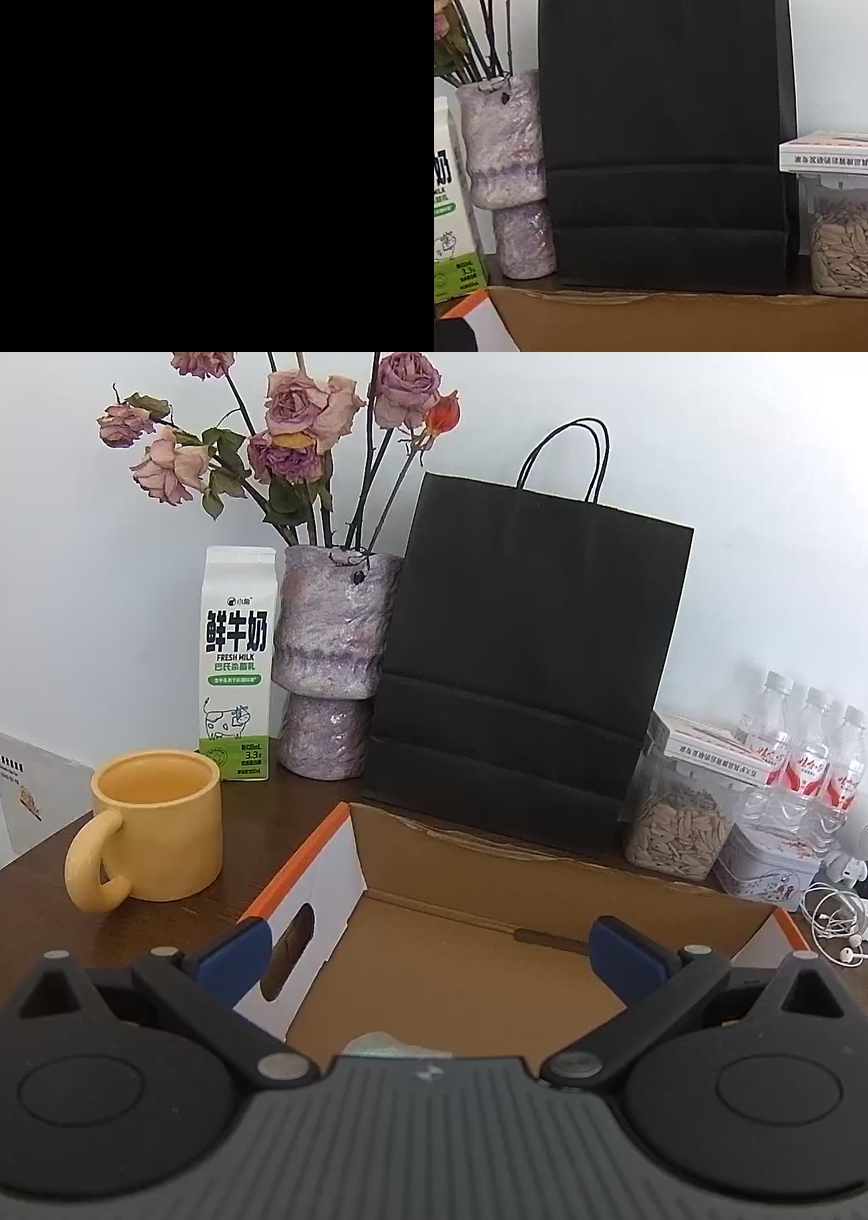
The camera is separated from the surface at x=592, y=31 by 479 millimetres.
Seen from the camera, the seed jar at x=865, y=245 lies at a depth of 399 millimetres.
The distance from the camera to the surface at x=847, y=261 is 409 millimetres.
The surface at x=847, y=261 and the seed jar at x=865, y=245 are 23 millimetres apart.
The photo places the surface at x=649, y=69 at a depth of 460 millimetres.
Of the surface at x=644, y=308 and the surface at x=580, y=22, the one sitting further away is the surface at x=580, y=22.
